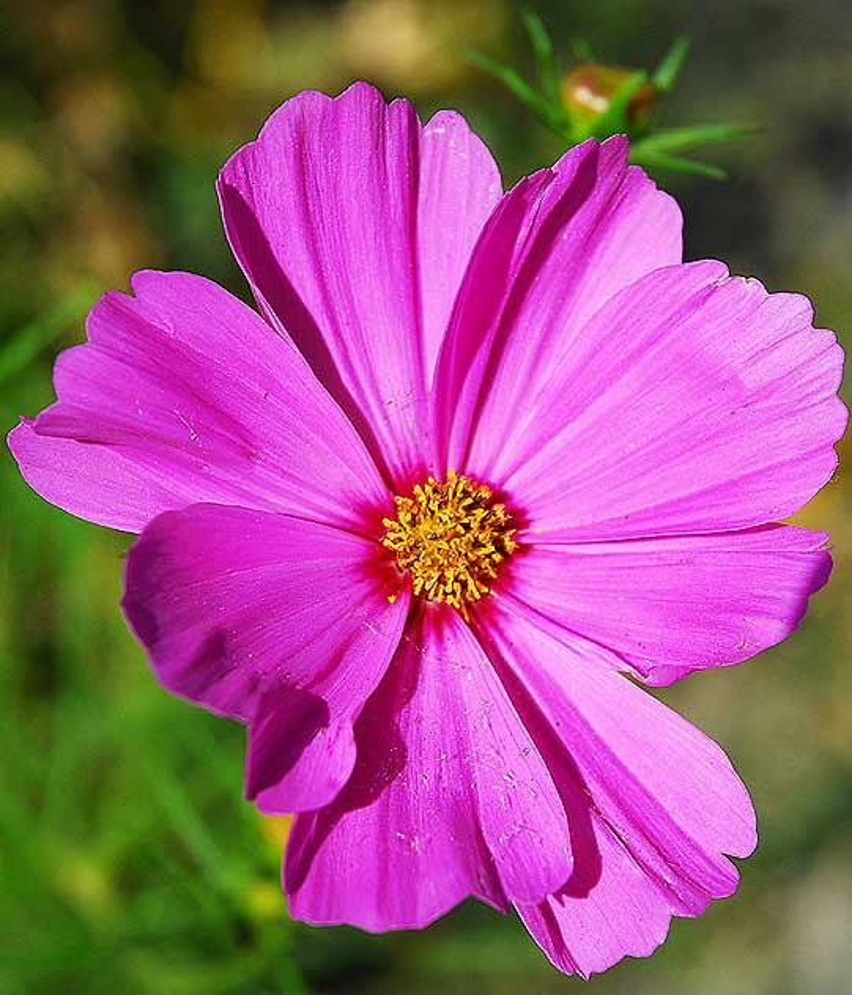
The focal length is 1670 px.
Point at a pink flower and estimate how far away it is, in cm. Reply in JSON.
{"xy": [457, 499], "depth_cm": 15.1}
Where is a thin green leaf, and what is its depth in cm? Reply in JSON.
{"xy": [693, 136], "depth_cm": 15.2}
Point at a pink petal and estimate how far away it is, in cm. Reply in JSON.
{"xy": [361, 247], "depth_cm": 14.3}
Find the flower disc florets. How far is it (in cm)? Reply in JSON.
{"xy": [451, 539], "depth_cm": 14.8}
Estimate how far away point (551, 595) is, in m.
0.152
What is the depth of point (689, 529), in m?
0.146
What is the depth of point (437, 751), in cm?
14.0
